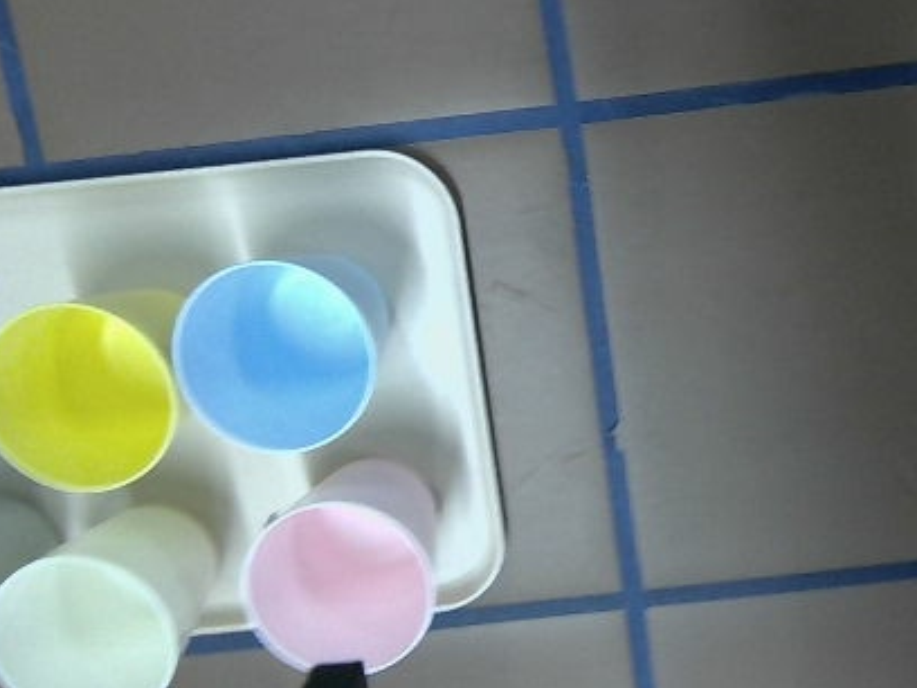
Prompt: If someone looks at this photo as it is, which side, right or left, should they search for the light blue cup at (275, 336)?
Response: left

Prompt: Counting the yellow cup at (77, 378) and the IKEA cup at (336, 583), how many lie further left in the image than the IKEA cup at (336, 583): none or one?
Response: one

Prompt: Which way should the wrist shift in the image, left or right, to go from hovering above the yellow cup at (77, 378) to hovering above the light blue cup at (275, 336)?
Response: right

